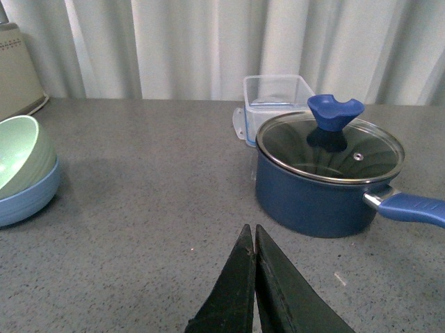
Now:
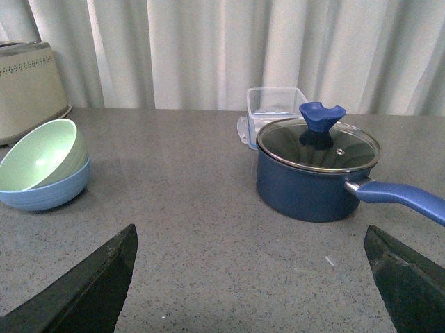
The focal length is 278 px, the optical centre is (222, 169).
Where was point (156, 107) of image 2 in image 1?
[143, 97]
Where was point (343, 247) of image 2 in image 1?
[360, 271]
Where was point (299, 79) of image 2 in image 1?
[301, 65]
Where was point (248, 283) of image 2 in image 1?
hidden
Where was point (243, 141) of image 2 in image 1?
[240, 137]
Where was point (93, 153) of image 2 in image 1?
[69, 152]
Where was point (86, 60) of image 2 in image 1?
[63, 44]
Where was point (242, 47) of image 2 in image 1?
[237, 29]
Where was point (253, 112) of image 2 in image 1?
[250, 103]
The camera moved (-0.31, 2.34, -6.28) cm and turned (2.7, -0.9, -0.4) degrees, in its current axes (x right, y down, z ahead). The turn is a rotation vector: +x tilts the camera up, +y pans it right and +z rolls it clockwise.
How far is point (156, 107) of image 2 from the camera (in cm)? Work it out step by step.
In image 1: (143, 97)
Lens distortion: small
Corrected for the turn = (143, 97) rotated by (-2.7, 0.9, 0.4) degrees = (149, 111)
Shift in x = 149 − 156 = -7 px, too small to triangulate
Depth ≈ 78.9 cm
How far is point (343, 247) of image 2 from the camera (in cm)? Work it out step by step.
In image 1: (360, 271)
Lens distortion: small
Corrected for the turn = (360, 271) rotated by (-2.7, 0.9, 0.4) degrees = (367, 288)
Shift in y = 288 − 247 = 41 px
Pixels from centre = 288 − 169 = 119 px
Depth = (focal length × move down − pixels from centre × move ahead) ÷ shift = (278 × 2.34 − 119 × (-6.28)) ÷ 41 = (650.52 − (-747.32)) ÷ 41 = 1397.84 ÷ 41 = 34.1 cm
